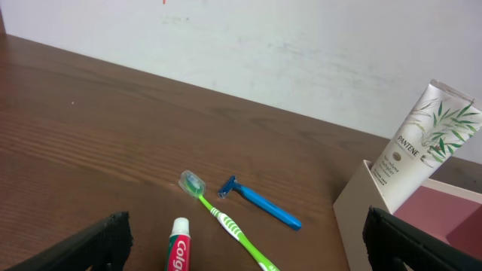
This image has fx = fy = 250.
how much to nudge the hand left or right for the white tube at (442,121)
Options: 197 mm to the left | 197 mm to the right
197 mm to the right
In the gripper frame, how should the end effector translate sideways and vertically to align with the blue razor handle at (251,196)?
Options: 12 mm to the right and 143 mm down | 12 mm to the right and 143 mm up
12 mm to the right and 143 mm down
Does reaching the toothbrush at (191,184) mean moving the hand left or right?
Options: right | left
left
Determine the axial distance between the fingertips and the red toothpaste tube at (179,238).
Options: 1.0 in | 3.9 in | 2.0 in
3.9 in
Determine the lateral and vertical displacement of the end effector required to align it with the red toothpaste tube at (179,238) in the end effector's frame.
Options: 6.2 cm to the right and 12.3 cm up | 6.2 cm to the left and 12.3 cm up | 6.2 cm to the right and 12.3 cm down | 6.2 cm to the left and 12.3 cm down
6.2 cm to the left and 12.3 cm down
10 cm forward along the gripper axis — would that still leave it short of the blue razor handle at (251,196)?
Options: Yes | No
Yes
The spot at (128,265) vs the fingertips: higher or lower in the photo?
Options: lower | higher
lower
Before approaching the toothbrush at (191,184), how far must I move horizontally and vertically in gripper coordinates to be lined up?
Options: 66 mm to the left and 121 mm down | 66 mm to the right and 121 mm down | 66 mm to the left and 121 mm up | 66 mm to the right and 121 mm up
66 mm to the left and 121 mm down
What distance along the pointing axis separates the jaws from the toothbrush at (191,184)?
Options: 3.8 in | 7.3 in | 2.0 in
7.3 in
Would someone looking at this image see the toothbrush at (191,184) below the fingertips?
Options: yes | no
no
